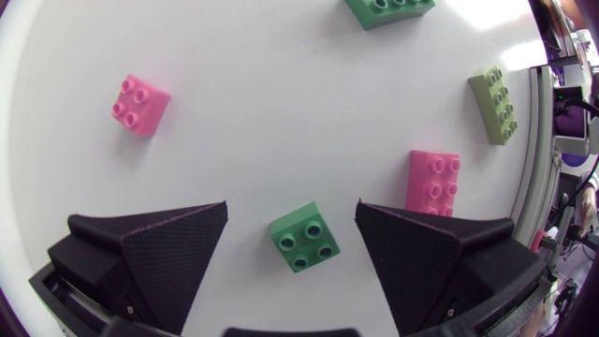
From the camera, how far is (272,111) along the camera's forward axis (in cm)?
12.4

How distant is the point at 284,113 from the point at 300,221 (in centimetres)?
6.2

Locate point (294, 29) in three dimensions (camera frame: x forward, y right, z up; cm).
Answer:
(11.9, 0.3, 7.8)

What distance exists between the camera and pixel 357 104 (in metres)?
0.124

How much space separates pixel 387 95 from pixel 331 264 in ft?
0.394

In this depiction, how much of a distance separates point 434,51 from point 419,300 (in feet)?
0.519

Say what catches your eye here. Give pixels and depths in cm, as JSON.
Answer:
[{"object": "white table", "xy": [280, 94], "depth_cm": 12.3}, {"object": "small green brick", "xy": [304, 237], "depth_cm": 11.1}]

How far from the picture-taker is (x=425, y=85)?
0.401 feet

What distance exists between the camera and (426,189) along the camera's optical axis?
0.109m

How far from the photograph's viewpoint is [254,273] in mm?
134

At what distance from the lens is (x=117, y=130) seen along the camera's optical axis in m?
0.125

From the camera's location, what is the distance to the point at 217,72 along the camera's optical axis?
0.399 feet

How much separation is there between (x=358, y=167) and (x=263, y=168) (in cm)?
5.9

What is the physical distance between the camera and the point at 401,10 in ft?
0.323

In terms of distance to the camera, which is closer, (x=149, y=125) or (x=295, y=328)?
(x=149, y=125)

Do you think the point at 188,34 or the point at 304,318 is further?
the point at 304,318

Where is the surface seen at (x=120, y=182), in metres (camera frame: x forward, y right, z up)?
(0.128, -0.134, -0.024)
